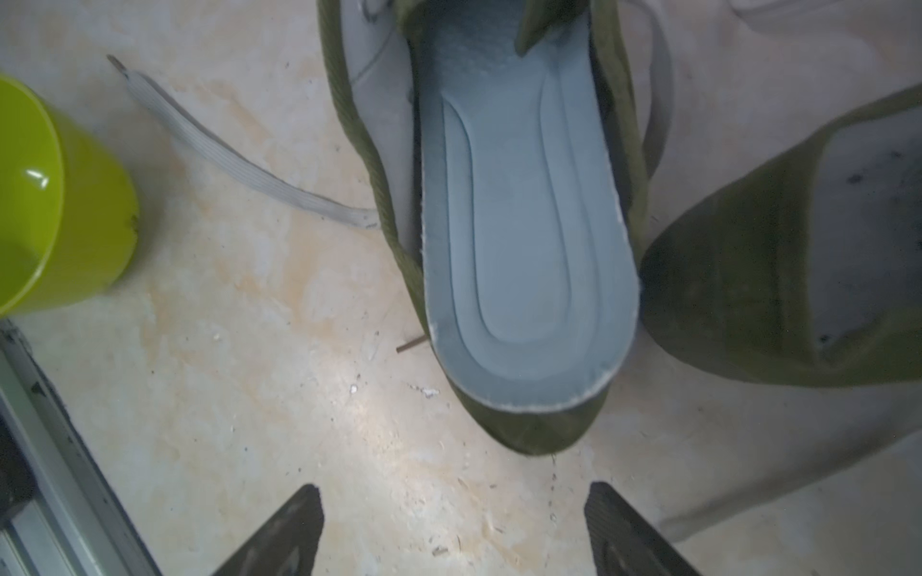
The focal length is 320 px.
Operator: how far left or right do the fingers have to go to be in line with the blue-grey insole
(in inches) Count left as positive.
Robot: -0.8
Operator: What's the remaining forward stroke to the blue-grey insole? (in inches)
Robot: 1.4
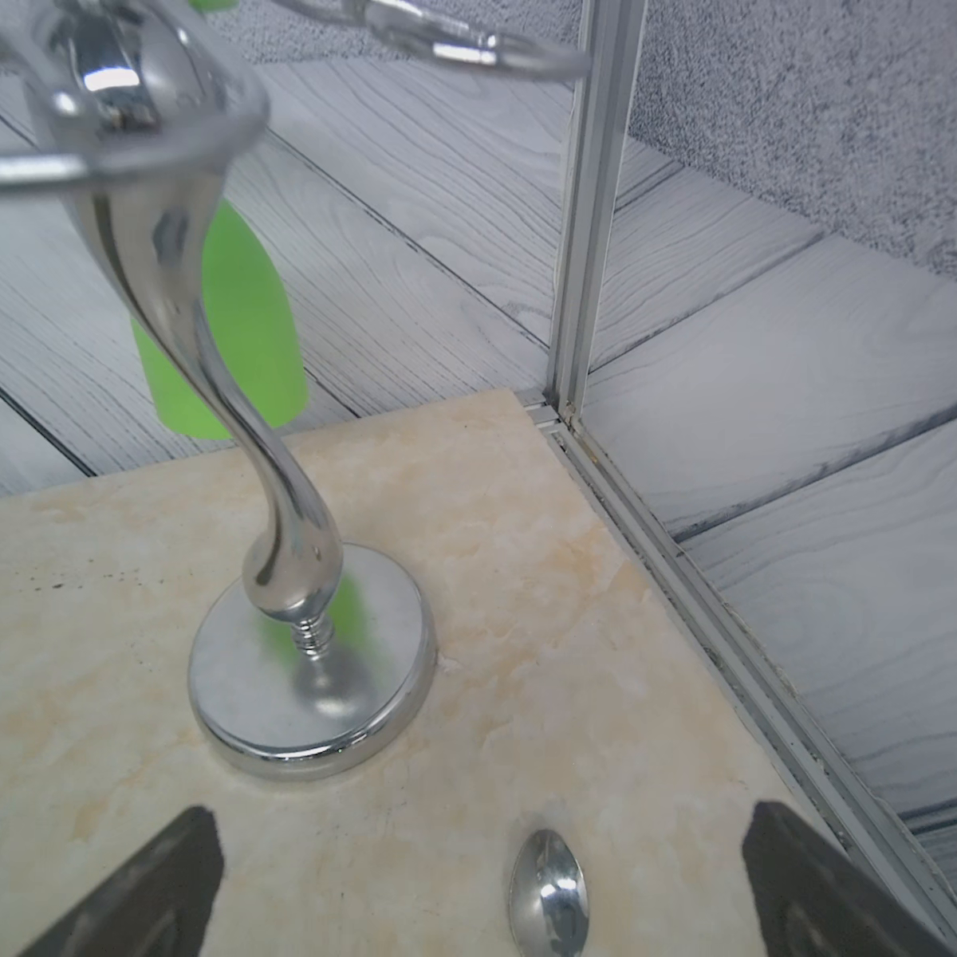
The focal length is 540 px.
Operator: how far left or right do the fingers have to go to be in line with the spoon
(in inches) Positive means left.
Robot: -1.1
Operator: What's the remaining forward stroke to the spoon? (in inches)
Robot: 3.3
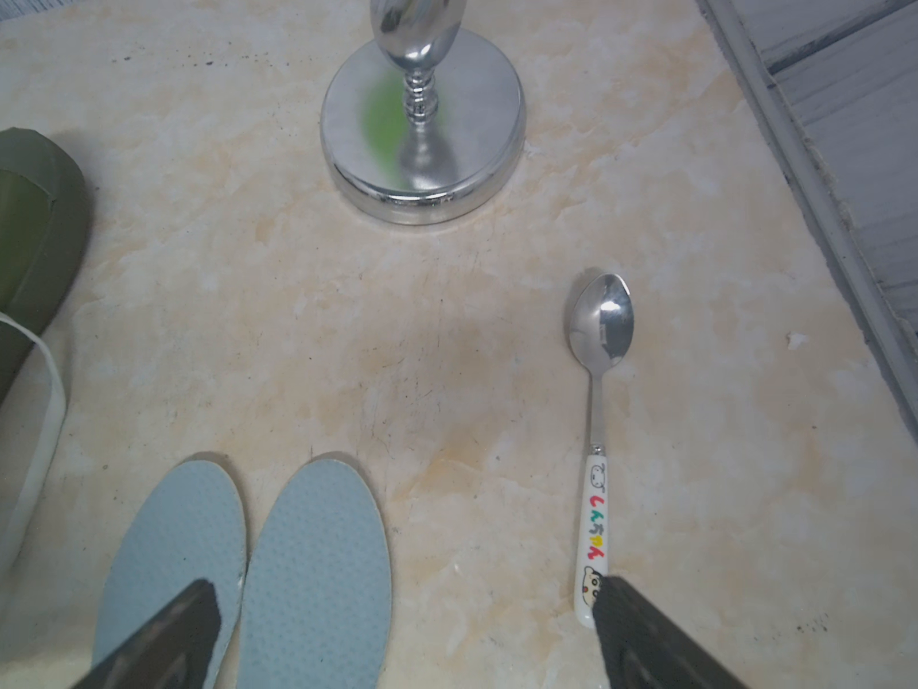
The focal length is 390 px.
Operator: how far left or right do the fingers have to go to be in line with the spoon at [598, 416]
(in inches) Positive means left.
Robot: -4.3
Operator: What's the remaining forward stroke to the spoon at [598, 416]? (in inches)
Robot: 5.0
